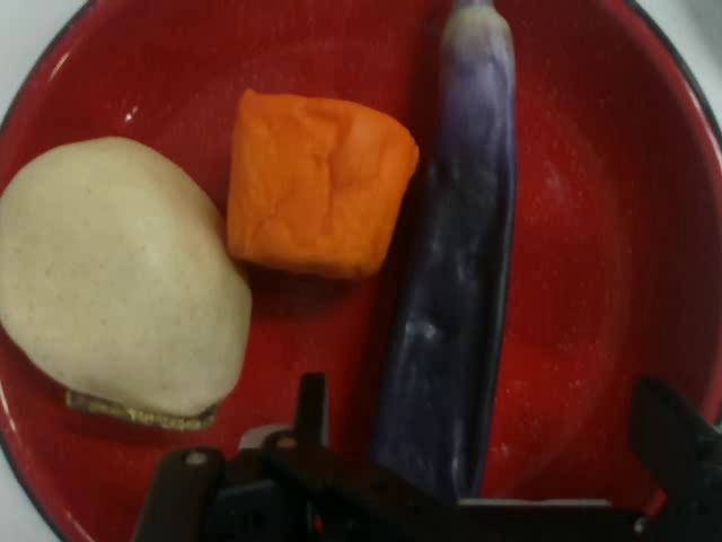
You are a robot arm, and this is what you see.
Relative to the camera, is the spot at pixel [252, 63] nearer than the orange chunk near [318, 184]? no
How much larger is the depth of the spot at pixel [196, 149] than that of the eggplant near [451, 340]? 0.047 metres
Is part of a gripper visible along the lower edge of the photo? Yes, part of a dark gripper is visible there.
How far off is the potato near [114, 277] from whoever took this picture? 0.196 metres
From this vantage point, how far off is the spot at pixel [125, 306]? 0.197 metres
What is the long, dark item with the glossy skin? A purple eggplant.
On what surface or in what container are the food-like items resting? They are resting in a round red dish with a dark rim.
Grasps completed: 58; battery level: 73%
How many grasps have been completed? A total of 58 grasps have been completed.
